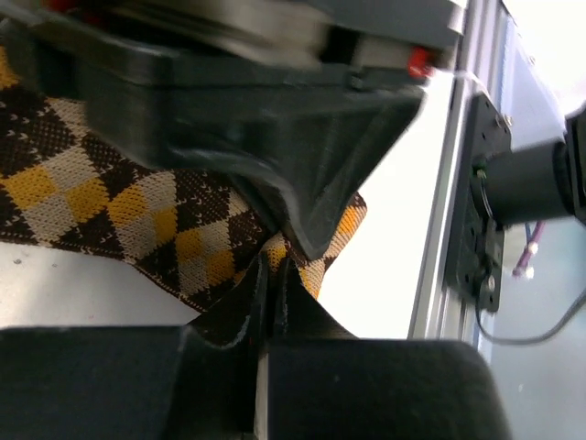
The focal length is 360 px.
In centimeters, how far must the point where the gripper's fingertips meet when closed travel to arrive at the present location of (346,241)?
3.7

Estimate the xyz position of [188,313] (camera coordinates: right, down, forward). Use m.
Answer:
(-0.042, 0.037, 0.145)

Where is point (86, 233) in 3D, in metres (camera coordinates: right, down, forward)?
(-0.067, 0.004, 0.117)

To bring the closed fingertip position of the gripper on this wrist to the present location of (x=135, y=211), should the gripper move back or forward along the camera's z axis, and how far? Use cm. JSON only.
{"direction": "back", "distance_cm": 2.5}

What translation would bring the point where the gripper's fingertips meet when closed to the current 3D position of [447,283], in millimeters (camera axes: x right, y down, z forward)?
(121, 28, 115)

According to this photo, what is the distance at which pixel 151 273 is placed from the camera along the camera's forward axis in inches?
5.02

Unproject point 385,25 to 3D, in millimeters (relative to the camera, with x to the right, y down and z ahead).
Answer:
(18, -37, 66)

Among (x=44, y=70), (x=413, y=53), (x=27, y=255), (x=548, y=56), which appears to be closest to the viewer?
(x=44, y=70)

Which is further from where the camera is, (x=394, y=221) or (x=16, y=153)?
(x=394, y=221)

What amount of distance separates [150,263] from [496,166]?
276 mm

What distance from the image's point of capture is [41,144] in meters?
0.114

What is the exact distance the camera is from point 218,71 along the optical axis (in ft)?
0.164

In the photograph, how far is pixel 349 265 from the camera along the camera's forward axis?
0.208 meters

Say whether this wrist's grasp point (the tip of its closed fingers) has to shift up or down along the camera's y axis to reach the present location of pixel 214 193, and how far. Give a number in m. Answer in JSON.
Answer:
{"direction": "up", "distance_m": 0.029}

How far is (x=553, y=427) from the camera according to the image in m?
0.345

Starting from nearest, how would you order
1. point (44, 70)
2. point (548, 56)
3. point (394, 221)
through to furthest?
point (44, 70) < point (394, 221) < point (548, 56)

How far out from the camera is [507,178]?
277 millimetres

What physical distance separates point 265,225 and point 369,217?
9.4cm

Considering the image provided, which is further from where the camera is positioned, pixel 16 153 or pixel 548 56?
pixel 548 56

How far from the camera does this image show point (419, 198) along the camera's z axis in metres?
0.265

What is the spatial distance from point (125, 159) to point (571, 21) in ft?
1.835

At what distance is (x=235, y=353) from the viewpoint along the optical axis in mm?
49

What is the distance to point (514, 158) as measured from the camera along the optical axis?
0.281 metres

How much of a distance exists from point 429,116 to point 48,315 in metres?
0.287

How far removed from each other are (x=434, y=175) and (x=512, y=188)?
59 millimetres

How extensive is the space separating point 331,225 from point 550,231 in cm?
41.0
